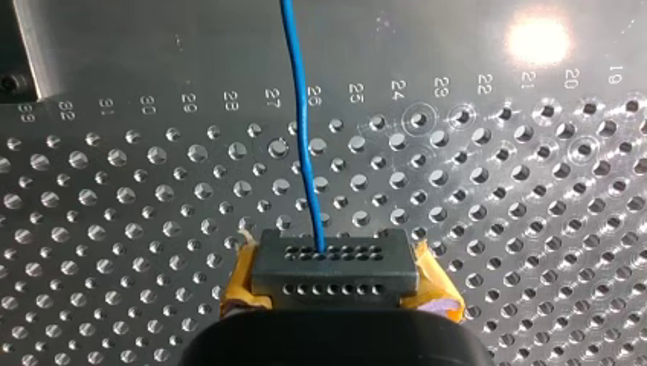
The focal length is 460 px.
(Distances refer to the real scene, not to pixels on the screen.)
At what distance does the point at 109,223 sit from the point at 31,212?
0.040m

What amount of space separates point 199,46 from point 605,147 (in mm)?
200

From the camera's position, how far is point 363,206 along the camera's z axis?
23.8 cm

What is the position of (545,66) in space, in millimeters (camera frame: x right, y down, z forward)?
(102, -60, 213)

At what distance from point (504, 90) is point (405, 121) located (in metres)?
0.048

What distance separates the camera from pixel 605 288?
10.00 inches

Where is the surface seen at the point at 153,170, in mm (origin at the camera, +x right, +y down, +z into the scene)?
(-87, -13, 233)

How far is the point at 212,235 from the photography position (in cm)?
24.5

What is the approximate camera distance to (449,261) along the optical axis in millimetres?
248

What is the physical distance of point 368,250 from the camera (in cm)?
12.0

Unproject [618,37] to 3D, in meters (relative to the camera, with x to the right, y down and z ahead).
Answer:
(0.133, -0.072, 0.208)

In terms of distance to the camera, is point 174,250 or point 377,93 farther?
point 174,250

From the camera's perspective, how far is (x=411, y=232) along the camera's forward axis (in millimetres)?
244

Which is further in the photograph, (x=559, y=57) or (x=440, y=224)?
(x=440, y=224)

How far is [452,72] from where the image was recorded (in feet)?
0.704

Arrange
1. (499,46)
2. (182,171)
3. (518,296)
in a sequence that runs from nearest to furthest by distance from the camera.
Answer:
(499,46)
(182,171)
(518,296)

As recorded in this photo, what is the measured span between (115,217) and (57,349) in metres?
0.097

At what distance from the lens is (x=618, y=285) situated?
25.2cm

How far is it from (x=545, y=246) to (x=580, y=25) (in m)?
0.110

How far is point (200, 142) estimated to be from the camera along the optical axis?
227 millimetres

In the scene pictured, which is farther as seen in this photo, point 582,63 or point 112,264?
point 112,264

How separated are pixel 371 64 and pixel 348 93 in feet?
0.055

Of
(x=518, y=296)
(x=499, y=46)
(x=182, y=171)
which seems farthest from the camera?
(x=518, y=296)
